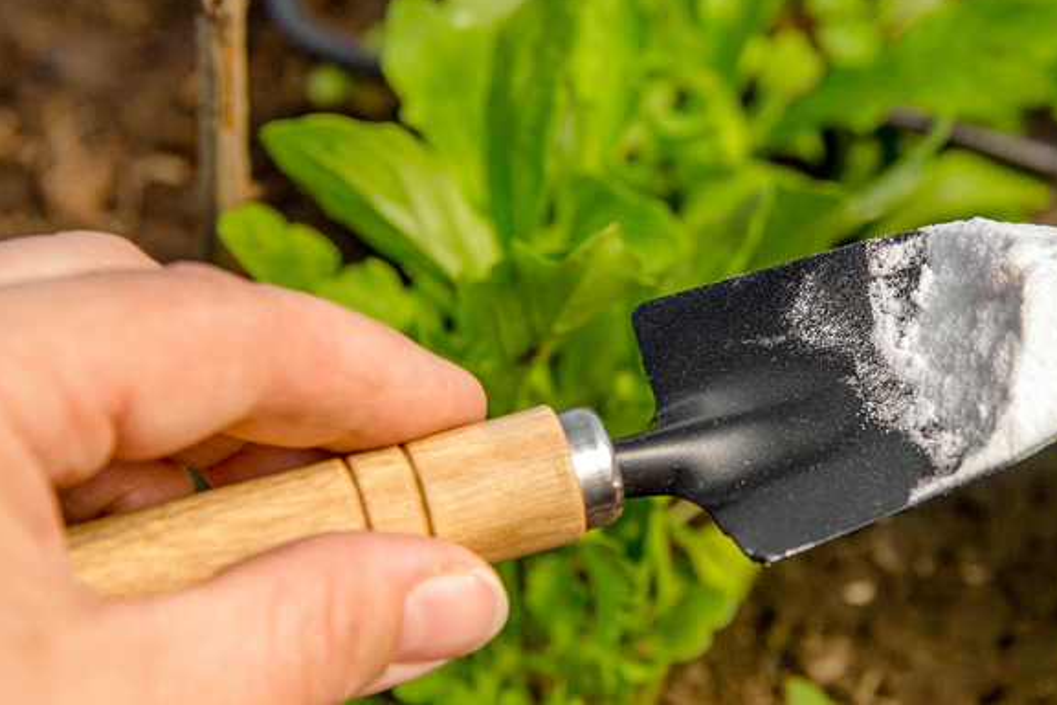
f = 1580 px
The ridged wooden grip — depth?
27.5 cm
